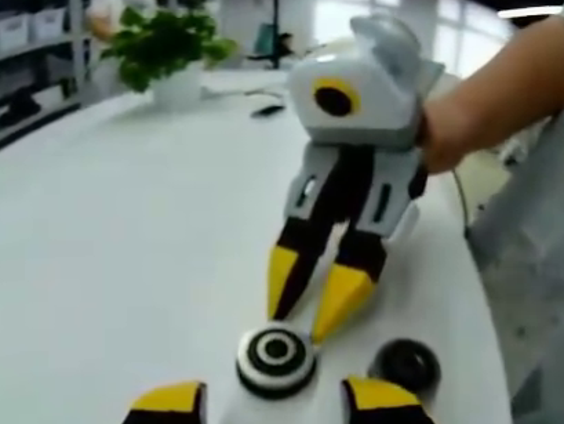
Input: I'm trying to figure out the layout here. Is the green plant on the left or the right of the wheel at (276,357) in the photo?
Output: left
Input: Relative to the green plant, is the wheel up or down in the image?
Output: down
Input: Which way does the wheel need to move relative to the camera to reach the green plant, farther or closer?
Output: farther
Input: I'm curious, is the wheel wider than 3 in? Yes or no?
Output: no
